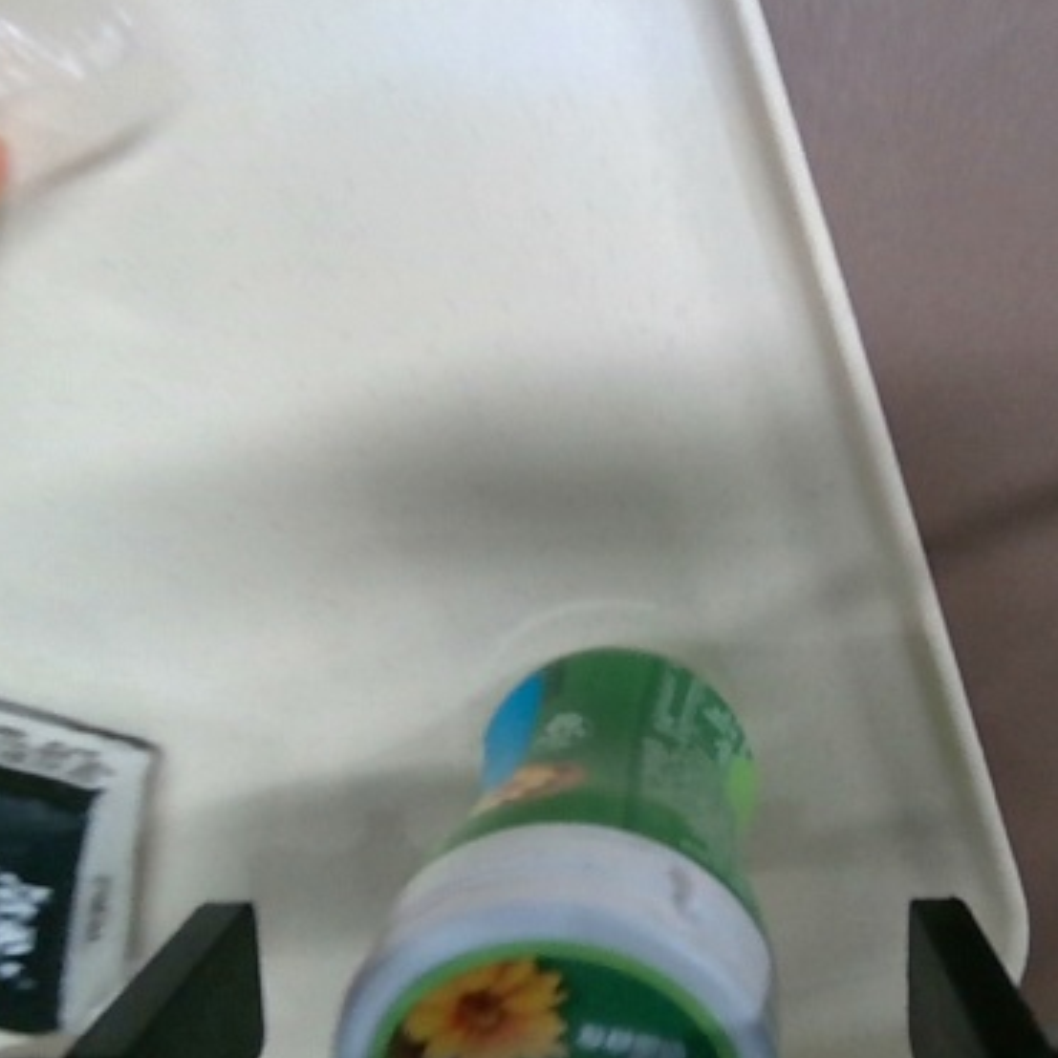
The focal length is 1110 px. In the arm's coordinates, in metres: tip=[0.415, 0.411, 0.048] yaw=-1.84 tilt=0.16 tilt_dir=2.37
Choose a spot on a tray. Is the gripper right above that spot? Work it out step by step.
Tray: pixel (594, 273)
Where the gripper would land: (594, 911)
Error right in the picture ~ -0.004 m
Error up in the picture ~ 0.085 m
Picture right, in the arm's axes = (cos(yaw), sin(yaw)) = (cos(-1.84), sin(-1.84)) = (-0.266, -0.964)
Picture up, in the arm's axes = (-sin(yaw), cos(yaw)) = (0.964, -0.266)
Move = error right * picture right + error up * picture up = -0.004 * (-0.266, -0.964) + 0.085 * (0.964, -0.266) = (0.083, -0.019) m
New position = tip + move = (0.415, 0.411) + (0.083, -0.019) = (0.498, 0.392) m
Distance to move = sqrt(0.083**2 + (-0.019)**2) = 0.085 m
Lined up (within 0.02 m)? 0.085 >= 0.02, so no
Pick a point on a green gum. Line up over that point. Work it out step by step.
Green gum: pixel (583, 976)
Where the gripper would land: (594, 911)
Error right in the picture ~ 0.003 m
Error up in the picture ~ 0.010 m (as if seen from straight overhead; perspective puts the point's pixel below the landing spot)
Picture right, in the arm's axes = (cos(yaw), sin(yaw)) = (cos(-1.84), sin(-1.84)) = (-0.266, -0.964)
Picture up, in the arm's axes = (-sin(yaw), cos(yaw)) = (0.964, -0.266)
Move = error right * picture right + error up * picture up = 0.003 * (-0.266, -0.964) + 0.010 * (0.964, -0.266) = (0.009, -0.006) m
New position = tip + move = (0.415, 0.411) + (0.009, -0.006) = (0.424, 0.405) m
Distance to move = sqrt(0.009**2 + (-0.006)**2) = 0.011 m
Lined up before the move (within 0.02 m)? 0.011 < 0.02, so yes
